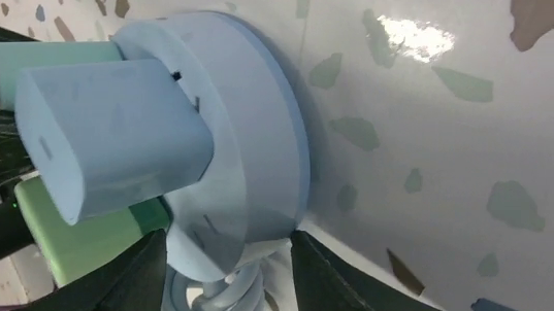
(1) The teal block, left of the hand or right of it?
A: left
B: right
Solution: A
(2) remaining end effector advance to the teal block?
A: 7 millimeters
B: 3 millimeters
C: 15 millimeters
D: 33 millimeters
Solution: D
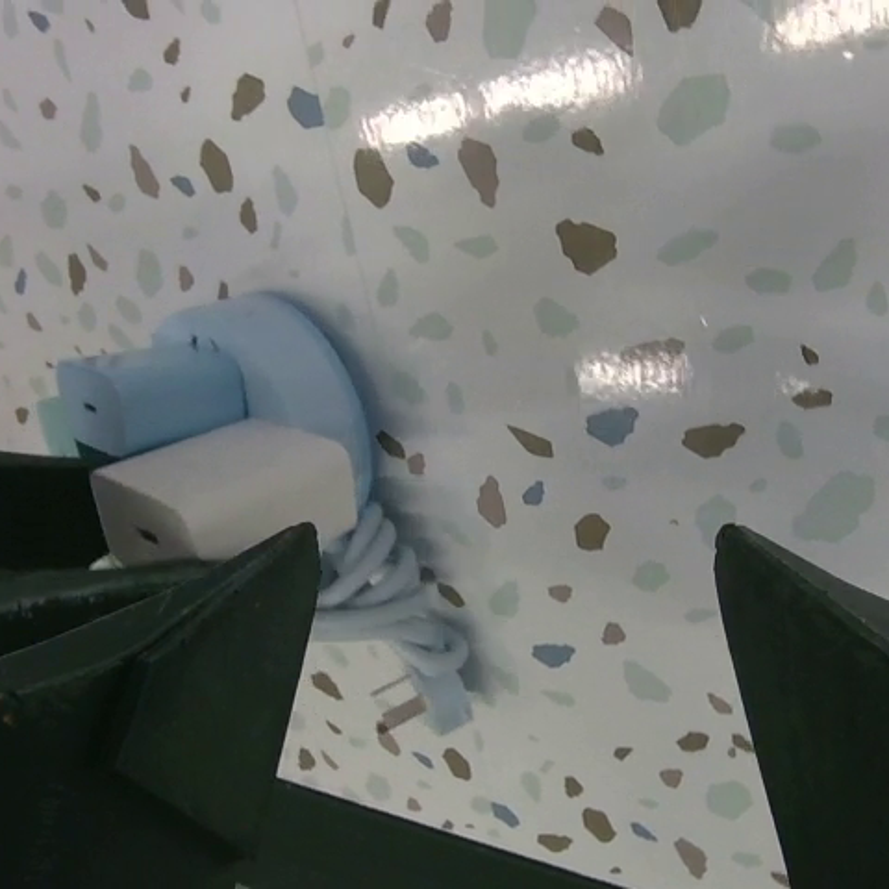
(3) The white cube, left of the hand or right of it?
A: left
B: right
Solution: A
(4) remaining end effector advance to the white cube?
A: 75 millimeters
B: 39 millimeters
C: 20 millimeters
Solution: B
